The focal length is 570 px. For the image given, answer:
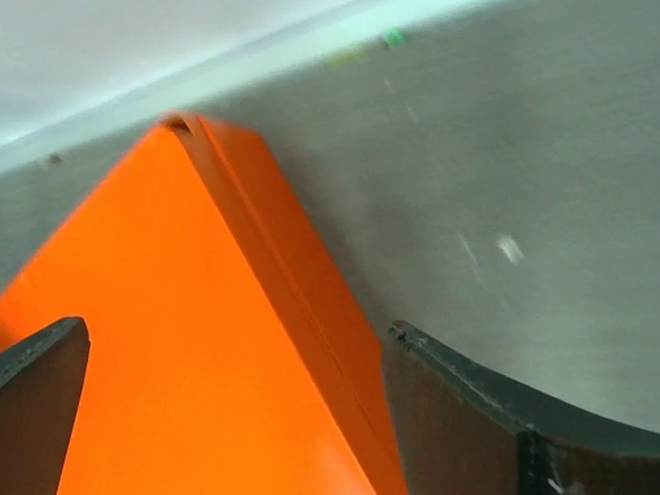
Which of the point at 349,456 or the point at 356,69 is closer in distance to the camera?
the point at 349,456

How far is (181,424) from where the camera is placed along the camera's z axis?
0.257 m

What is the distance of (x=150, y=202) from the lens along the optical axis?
0.863ft

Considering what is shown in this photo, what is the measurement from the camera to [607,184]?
0.804ft

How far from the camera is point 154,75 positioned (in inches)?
14.43

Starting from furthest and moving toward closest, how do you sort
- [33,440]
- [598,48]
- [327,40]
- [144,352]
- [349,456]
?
[327,40] → [144,352] → [598,48] → [349,456] → [33,440]

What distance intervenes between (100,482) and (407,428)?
224mm

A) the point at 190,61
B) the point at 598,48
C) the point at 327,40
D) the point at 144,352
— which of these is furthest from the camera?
the point at 190,61

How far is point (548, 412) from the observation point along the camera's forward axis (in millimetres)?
91

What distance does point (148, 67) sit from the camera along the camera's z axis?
0.353 meters

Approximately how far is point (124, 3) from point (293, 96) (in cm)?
9.9

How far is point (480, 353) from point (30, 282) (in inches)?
9.63

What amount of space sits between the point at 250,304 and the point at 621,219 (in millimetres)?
150

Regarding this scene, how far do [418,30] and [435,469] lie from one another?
0.751 ft

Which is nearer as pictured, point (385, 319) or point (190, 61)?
point (385, 319)

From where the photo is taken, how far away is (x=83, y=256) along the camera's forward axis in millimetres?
288

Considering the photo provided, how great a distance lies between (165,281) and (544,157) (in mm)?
174

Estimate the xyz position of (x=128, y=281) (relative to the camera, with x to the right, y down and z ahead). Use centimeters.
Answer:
(-10.0, 1.7, 27.2)

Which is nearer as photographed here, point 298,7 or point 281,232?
point 281,232

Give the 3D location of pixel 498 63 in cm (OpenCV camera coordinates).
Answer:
(7.2, -8.0, 26.5)

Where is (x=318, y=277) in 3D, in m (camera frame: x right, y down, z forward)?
(-0.007, 0.014, 0.273)

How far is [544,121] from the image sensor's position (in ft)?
0.839

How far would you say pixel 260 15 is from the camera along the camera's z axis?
310mm
